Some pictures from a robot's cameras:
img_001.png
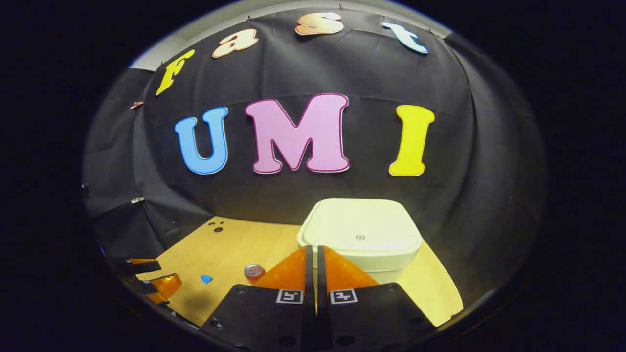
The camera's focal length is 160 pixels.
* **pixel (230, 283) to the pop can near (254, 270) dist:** 15 cm.
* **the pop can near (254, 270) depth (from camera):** 34 cm.
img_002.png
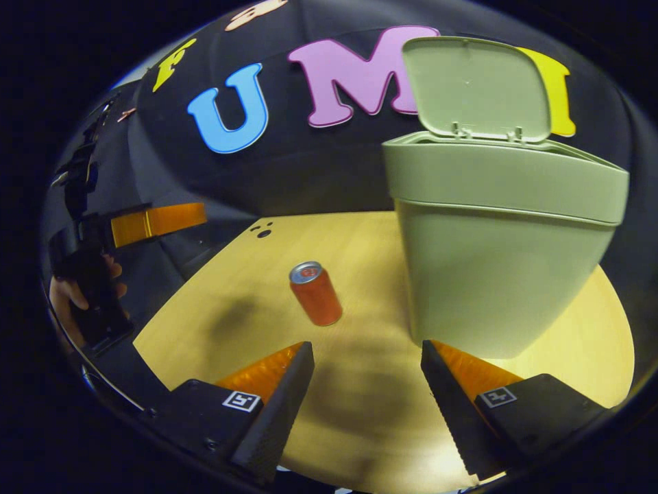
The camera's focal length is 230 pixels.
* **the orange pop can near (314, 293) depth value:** 32 cm.
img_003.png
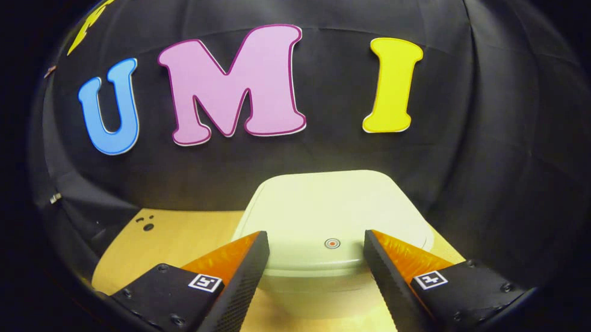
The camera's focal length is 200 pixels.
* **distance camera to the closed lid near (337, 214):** 21 cm.
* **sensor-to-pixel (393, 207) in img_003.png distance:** 20 cm.
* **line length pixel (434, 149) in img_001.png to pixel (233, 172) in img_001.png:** 81 cm.
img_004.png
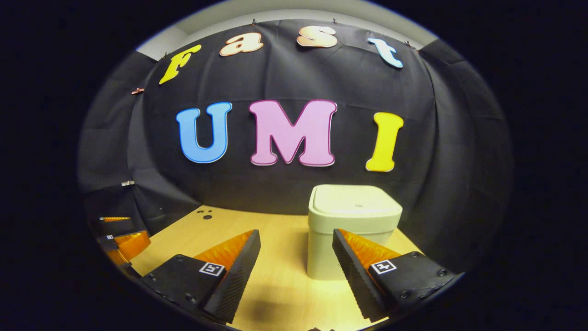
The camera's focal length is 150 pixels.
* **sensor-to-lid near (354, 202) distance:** 28 cm.
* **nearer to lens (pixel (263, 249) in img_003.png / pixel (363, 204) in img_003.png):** Pixel (263, 249) in img_003.png.
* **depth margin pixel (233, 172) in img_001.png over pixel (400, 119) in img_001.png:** 16 cm.
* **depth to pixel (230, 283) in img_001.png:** 35 cm.
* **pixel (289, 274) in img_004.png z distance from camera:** 35 cm.
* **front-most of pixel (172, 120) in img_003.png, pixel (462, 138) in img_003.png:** Pixel (172, 120) in img_003.png.
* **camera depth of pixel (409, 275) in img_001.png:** 33 cm.
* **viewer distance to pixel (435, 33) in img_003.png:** 31 cm.
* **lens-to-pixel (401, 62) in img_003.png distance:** 37 cm.
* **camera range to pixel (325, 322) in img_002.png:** 35 cm.
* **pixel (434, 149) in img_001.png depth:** 46 cm.
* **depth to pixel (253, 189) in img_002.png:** 74 cm.
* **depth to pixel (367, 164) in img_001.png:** 52 cm.
